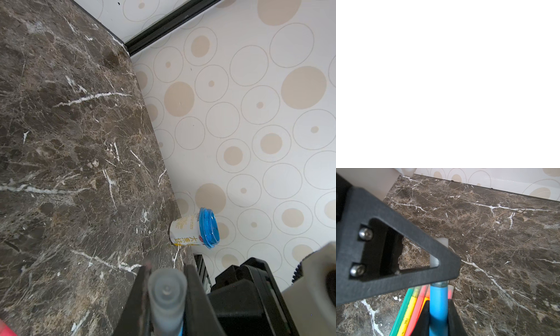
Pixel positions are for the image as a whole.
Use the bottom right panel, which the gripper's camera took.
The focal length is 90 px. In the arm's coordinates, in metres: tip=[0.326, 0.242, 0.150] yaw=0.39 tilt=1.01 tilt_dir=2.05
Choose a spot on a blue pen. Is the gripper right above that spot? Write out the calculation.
Blue pen: at (438, 303)
Going straight down, the gripper lands at: (439, 305)
Error right in the image ≈ 0.002 m
Error up in the image ≈ 0.000 m
Image right, in the arm's axes = (cos(yaw), sin(yaw)) = (cos(0.39), sin(0.39)) = (0.925, 0.380)
Image up, in the arm's axes = (-sin(yaw), cos(yaw)) = (-0.380, 0.925)
Move = error right * image right + error up * image up = 0.002 * (0.925, 0.380) + 0.000 * (-0.380, 0.925) = (0.002, 0.001) m
Target = tip + move = (0.326, 0.242) + (0.002, 0.001) = (0.328, 0.243) m
Distance to move = sqrt(0.002^2 + 0.001^2) = 0.002 m
Lined up (within 0.02 m)? 0.002 < 0.02, so yes
